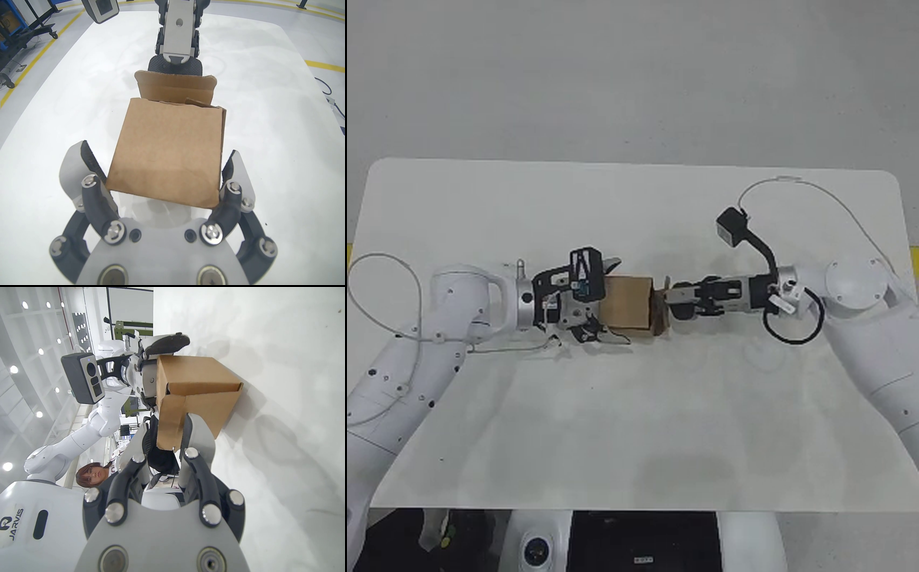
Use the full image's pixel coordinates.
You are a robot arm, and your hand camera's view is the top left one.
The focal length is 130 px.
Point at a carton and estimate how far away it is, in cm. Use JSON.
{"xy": [172, 135], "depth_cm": 10.5}
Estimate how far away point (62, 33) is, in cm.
170.5
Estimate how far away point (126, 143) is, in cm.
10.3
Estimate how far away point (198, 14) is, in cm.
10.0
